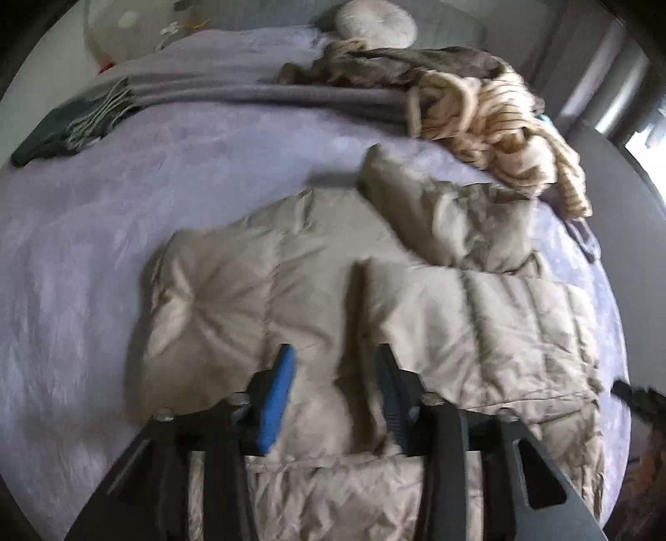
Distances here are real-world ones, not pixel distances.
### Any idea how far the spot at pixel x=130, y=211 is from the spot at pixel x=303, y=111? No need to be exact.
334 mm

### How far is the cream striped garment from where the picture was taken? No need to be exact. Write absent for anything that's not in the picture.
349 mm

### Locate a lilac bed cover with one point. Write absent for anything that's not in the picture.
x=125, y=208

### Which is nearer in depth, the spot at pixel x=251, y=433 or the beige quilted puffer jacket at x=416, y=316? Write absent for anything that's not in the picture.
the spot at pixel x=251, y=433

### Taking the spot at pixel x=178, y=224 as the closer one, how much farther is the spot at pixel x=453, y=171? No need to be exact.
177 mm

